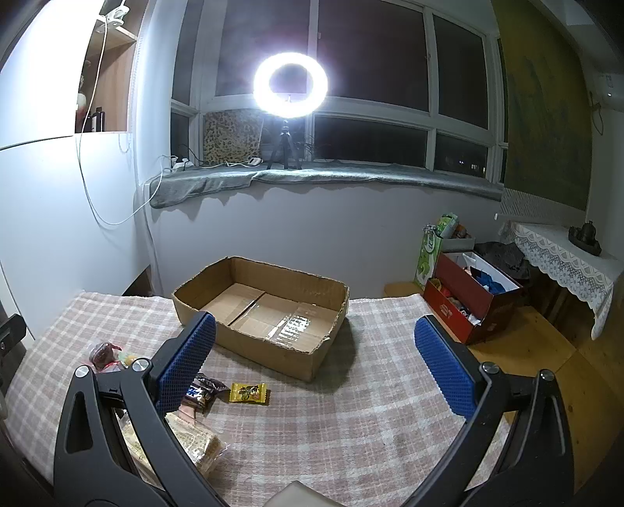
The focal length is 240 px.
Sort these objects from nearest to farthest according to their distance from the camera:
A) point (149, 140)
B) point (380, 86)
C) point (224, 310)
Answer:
1. point (224, 310)
2. point (149, 140)
3. point (380, 86)

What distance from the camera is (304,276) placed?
42.2cm

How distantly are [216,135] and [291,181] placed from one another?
841 millimetres

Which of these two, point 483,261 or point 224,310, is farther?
point 483,261

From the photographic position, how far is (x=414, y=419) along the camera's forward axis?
21.3 cm

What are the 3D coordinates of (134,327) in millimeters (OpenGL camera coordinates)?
(-322, -146, -328)

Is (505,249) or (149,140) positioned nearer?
(149,140)

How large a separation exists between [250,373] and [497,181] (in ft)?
7.345

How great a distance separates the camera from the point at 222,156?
128.6 centimetres

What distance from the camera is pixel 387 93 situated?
1.336 meters

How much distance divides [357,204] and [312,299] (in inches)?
19.28

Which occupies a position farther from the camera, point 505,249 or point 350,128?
point 350,128

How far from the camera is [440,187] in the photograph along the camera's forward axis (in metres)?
0.831

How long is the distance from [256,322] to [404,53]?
74.10 inches

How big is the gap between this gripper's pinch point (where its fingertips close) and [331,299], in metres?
0.287

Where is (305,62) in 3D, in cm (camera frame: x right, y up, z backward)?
(-3.1, 68.2, -70.1)

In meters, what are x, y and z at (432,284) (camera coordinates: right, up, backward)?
(0.441, -0.142, -0.806)

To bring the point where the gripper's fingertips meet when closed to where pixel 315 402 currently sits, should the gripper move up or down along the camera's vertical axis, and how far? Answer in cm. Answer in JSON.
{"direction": "down", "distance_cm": 15.4}

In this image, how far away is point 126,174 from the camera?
2.017ft

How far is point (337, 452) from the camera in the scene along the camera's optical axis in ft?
0.596

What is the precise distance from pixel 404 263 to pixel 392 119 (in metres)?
1.048

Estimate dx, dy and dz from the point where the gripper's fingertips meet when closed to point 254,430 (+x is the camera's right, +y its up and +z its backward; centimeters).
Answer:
(-6.8, -16.9, -7.6)

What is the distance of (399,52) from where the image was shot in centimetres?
121.4

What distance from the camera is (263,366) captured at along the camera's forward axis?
30.1cm

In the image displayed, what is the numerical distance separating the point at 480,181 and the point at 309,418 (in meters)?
1.946

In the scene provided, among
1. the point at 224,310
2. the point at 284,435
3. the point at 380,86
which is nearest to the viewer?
the point at 284,435

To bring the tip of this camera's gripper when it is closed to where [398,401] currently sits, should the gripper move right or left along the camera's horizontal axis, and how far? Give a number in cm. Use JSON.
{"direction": "right", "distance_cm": 10.6}
